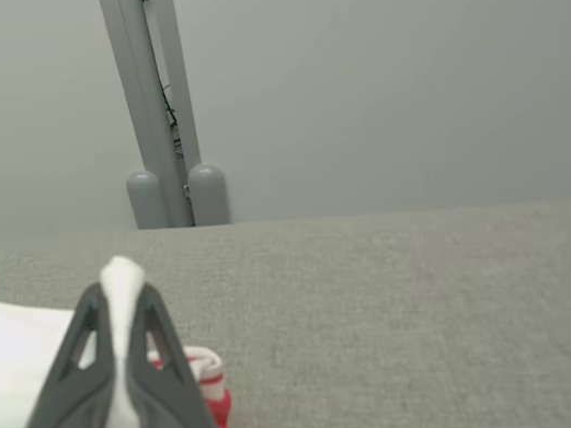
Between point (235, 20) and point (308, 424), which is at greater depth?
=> point (235, 20)
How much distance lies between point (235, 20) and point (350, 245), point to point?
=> 11.7 inches
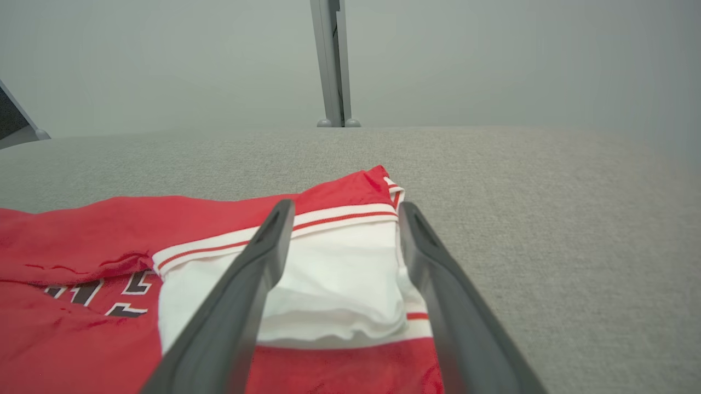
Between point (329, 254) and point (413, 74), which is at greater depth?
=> point (413, 74)
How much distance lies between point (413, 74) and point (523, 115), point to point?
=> 10.1 inches
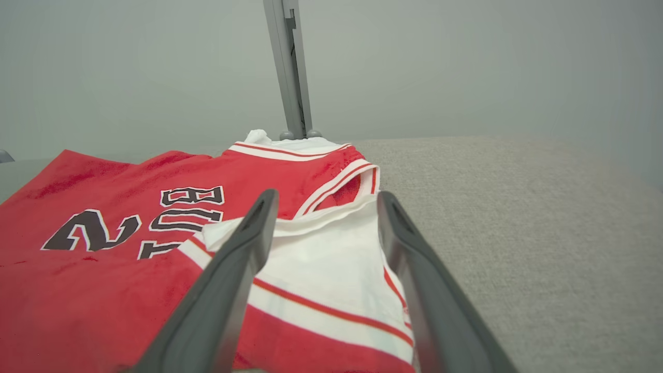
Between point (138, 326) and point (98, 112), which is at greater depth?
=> point (98, 112)
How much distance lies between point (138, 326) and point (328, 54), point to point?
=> 21.5 inches
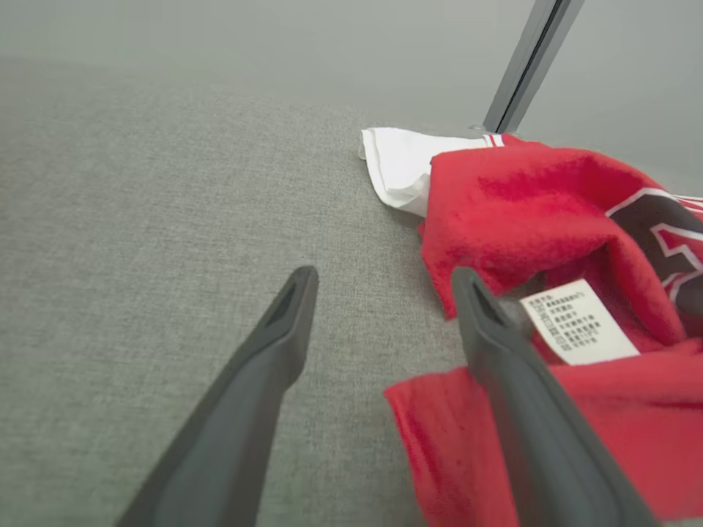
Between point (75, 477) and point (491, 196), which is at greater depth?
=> point (491, 196)
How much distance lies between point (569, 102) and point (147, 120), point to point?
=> 24.2 inches
